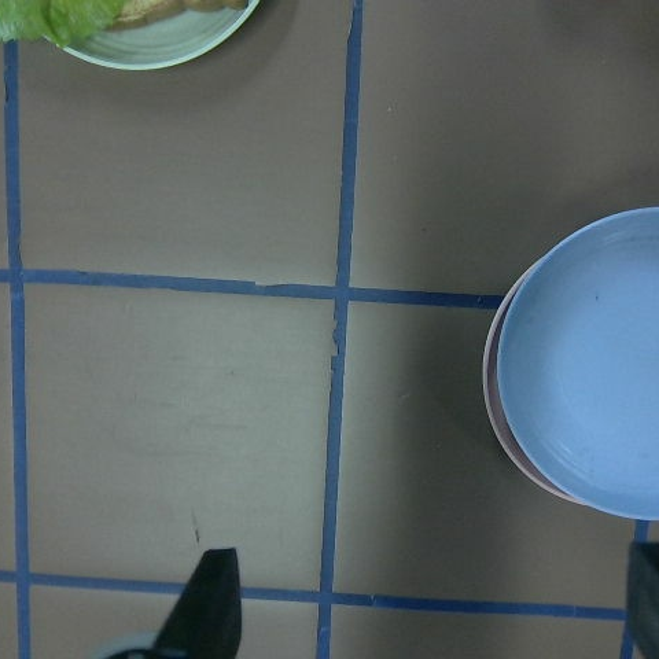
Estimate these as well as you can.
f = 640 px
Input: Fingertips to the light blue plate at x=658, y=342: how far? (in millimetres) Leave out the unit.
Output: 365
